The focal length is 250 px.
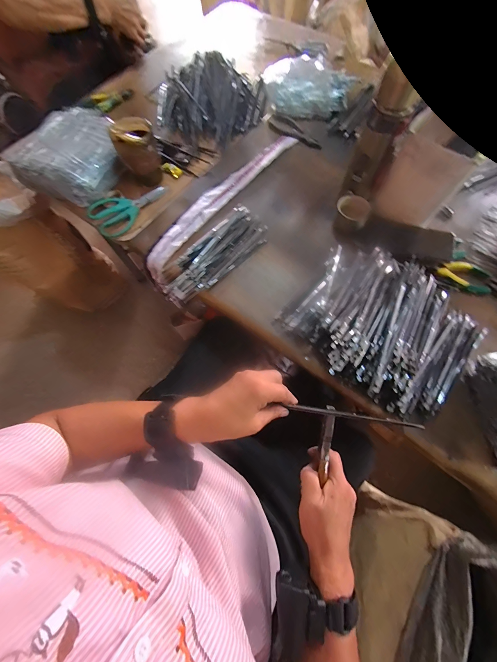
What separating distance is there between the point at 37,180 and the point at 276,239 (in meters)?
0.544

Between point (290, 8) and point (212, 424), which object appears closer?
point (212, 424)

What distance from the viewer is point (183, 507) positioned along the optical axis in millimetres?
286

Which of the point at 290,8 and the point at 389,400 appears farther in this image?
the point at 290,8

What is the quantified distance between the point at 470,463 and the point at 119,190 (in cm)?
85.3

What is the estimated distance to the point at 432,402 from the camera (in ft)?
1.289

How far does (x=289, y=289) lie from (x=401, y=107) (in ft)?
1.043

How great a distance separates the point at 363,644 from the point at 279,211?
0.821m

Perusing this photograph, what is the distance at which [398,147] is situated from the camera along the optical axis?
16.63 inches

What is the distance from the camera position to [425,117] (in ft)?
1.410

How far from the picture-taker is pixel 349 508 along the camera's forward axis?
1.002 ft

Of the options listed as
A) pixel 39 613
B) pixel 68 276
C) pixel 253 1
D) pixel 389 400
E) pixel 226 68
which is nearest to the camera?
pixel 39 613

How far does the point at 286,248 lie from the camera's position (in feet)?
1.735

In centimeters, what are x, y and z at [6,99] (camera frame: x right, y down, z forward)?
(-117.3, -112.4, 123.1)

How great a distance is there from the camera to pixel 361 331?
388mm

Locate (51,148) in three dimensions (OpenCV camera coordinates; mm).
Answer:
(-433, -403, 559)

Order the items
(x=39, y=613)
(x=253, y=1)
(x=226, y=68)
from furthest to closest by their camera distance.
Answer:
(x=253, y=1) → (x=226, y=68) → (x=39, y=613)

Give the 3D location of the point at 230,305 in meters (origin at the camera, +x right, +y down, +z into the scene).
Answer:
(-0.035, -0.050, 0.492)

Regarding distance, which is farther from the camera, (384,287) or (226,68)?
(226,68)

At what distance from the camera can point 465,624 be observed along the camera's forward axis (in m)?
0.365

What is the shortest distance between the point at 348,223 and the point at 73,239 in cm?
90.9

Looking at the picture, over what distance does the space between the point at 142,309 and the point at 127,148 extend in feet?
2.421

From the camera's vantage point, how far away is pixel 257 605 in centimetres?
28.3
